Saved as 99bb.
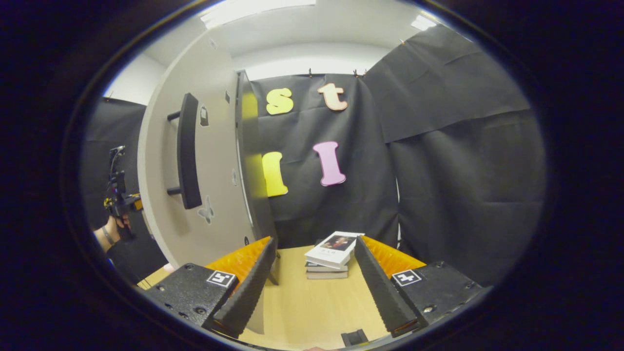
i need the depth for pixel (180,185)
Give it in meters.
0.106 metres

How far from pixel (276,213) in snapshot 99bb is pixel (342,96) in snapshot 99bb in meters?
0.993 metres

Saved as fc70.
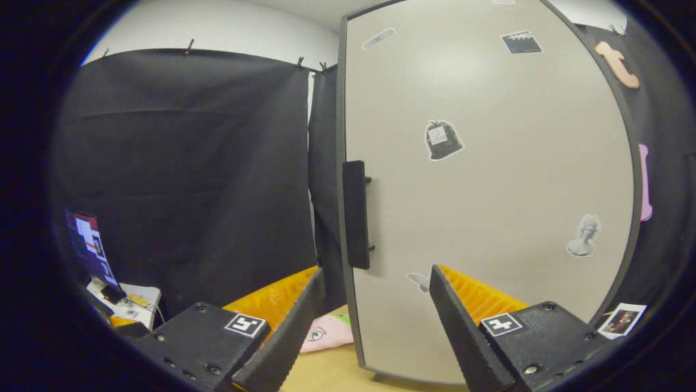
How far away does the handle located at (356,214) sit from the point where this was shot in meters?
0.260 metres

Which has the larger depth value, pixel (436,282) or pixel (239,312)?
Pixel (436,282)

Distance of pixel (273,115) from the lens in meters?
1.048 metres

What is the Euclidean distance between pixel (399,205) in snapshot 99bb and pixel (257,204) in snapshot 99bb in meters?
0.857 metres

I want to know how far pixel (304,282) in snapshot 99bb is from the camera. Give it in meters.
0.501 metres

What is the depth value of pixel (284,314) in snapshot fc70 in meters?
0.087 metres

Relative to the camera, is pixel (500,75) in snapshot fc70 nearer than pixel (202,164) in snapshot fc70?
Yes

